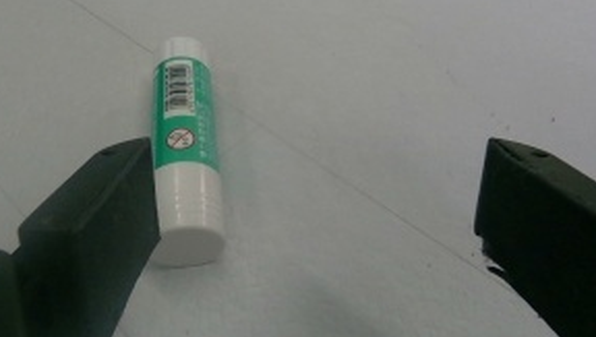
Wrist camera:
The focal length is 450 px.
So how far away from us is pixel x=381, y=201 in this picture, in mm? 172mm
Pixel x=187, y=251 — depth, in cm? 14.2cm
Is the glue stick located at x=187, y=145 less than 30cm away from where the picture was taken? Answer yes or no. yes
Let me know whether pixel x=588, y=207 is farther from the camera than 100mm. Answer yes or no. no
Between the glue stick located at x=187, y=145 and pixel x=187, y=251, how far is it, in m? 0.035m
